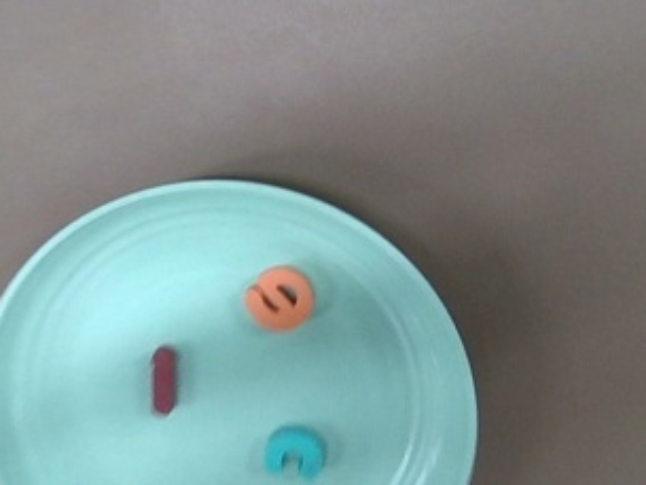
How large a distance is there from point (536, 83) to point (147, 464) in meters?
0.216

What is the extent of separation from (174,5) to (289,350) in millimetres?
140

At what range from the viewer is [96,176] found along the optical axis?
12.39 inches

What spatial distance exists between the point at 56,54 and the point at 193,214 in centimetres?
8.1

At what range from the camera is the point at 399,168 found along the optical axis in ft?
1.044

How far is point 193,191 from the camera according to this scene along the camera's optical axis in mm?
295

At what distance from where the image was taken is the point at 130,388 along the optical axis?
0.328 meters

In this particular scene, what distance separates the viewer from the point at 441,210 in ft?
1.059

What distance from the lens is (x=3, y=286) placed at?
1.061 feet

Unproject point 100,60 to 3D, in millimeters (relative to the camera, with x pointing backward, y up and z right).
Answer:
(-305, 69, -84)

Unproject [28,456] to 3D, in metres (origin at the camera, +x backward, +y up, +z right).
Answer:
(-0.324, -0.088, -0.121)

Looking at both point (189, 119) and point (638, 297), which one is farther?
point (638, 297)

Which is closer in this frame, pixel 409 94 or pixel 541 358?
pixel 409 94

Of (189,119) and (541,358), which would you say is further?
(541,358)

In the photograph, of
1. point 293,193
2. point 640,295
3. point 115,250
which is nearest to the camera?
point 293,193

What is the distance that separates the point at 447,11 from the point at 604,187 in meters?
0.089

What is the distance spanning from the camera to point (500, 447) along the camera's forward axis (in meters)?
0.346

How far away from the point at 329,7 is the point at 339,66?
0.071 ft

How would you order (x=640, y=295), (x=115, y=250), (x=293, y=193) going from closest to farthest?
(x=293, y=193) < (x=115, y=250) < (x=640, y=295)

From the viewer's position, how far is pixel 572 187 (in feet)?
1.059

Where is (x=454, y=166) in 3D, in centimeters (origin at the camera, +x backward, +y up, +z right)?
(-31.9, 2.9, 4.9)

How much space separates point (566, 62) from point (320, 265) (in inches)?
4.60

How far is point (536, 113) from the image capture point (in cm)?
31.6
